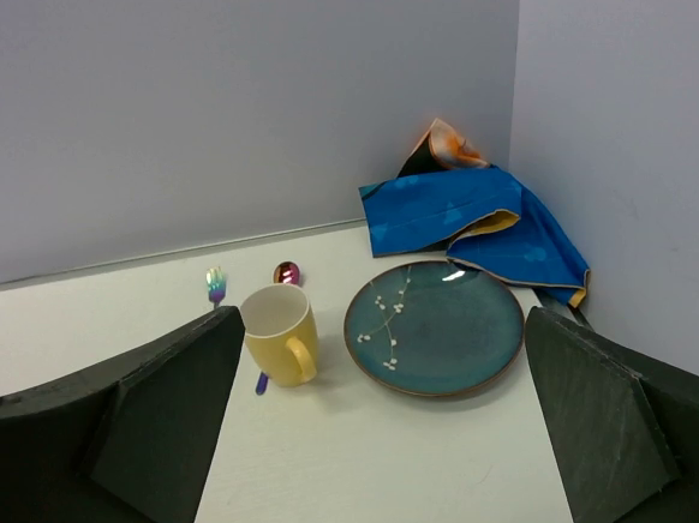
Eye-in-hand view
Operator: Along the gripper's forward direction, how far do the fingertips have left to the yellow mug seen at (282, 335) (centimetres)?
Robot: Roughly 16.3 cm
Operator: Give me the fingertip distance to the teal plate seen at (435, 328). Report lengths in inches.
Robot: Roughly 17.2 in
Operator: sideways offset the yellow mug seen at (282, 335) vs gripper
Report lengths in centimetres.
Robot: Left: 9.8 cm
